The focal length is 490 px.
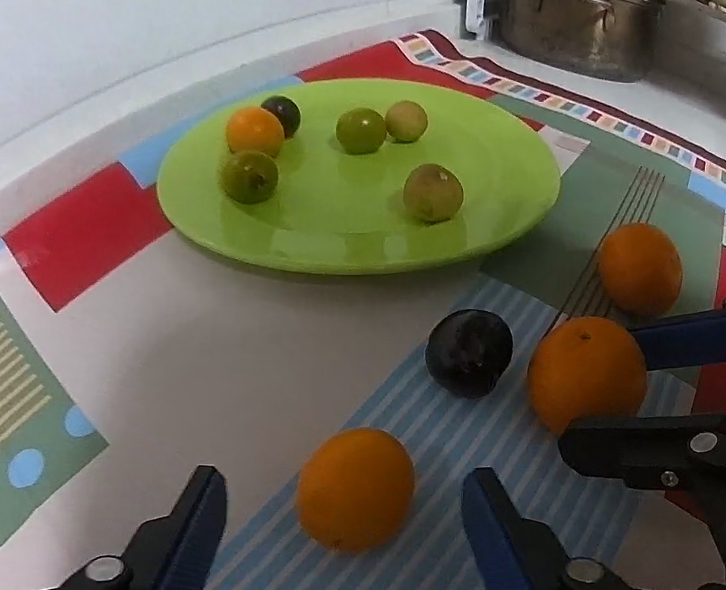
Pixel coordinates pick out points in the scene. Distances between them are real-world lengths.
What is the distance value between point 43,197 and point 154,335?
5.43 inches

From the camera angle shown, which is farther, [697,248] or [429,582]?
[697,248]

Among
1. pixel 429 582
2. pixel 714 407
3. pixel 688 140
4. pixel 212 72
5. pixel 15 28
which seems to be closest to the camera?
pixel 429 582

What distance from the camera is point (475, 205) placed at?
233 millimetres

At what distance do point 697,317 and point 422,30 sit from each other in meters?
0.441

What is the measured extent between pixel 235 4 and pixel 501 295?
28.2 centimetres

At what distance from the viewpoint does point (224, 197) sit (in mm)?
238

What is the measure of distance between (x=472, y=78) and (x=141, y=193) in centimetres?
30.6

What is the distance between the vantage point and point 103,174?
0.260 meters

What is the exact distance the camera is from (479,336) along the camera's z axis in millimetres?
153

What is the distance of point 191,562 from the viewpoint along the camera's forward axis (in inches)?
3.17

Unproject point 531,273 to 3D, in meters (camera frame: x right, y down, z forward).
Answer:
(0.077, -0.011, 0.212)

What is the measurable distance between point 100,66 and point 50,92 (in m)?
0.037

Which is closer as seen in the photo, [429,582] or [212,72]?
[429,582]

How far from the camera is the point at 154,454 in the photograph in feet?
0.485

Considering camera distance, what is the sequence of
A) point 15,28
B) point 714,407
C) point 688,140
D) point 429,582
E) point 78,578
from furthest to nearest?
point 688,140 > point 15,28 > point 714,407 > point 429,582 > point 78,578

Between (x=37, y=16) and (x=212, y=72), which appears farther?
(x=212, y=72)

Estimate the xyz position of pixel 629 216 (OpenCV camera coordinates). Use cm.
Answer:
(15.5, -5.0, 25.1)

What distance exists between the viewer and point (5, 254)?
0.708 feet

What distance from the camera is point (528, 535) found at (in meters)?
0.082

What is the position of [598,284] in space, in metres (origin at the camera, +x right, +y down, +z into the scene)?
(0.110, -0.007, 0.208)

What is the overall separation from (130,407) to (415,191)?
0.151m

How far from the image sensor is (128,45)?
10.08 inches
